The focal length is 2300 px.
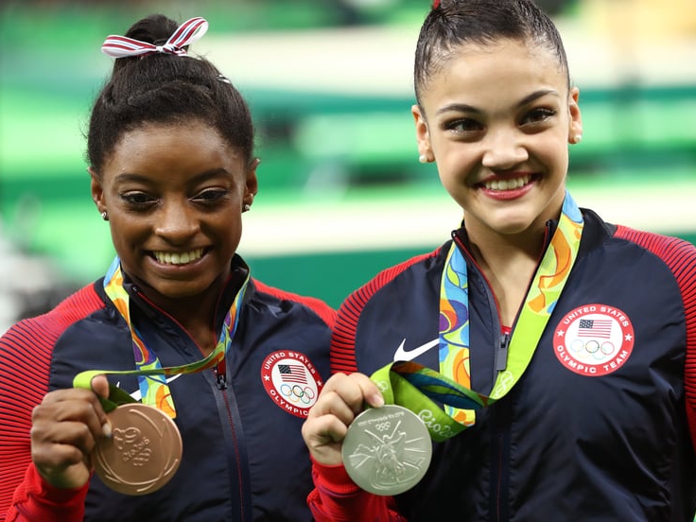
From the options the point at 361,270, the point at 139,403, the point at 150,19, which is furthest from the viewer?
the point at 361,270

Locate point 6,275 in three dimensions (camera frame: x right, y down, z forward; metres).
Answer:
(-1.91, 0.08, 12.84)

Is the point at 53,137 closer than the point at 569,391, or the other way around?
the point at 569,391

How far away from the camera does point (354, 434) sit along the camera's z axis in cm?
432

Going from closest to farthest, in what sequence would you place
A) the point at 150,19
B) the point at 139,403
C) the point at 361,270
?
1. the point at 139,403
2. the point at 150,19
3. the point at 361,270

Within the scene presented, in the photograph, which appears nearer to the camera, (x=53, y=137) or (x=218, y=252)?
(x=218, y=252)

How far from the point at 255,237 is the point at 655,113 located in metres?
2.39

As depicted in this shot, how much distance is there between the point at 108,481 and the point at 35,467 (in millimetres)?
143

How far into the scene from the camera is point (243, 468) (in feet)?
15.9

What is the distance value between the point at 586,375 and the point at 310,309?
3.70 feet

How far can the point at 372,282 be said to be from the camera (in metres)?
5.36

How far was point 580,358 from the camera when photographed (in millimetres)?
4686

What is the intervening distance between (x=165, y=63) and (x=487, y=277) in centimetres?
88

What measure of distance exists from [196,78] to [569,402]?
1.19 m

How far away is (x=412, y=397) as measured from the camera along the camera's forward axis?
4.59 meters

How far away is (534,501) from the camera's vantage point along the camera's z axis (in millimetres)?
4569

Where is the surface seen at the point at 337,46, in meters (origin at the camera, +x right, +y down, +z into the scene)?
(-0.06, -1.24, 13.25)

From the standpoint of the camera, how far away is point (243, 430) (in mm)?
4915

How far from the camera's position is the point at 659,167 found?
514 inches

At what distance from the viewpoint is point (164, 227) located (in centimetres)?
487

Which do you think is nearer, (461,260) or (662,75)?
(461,260)

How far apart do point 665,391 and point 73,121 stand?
927cm

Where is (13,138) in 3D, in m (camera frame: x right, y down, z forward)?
(-1.93, -0.71, 13.29)
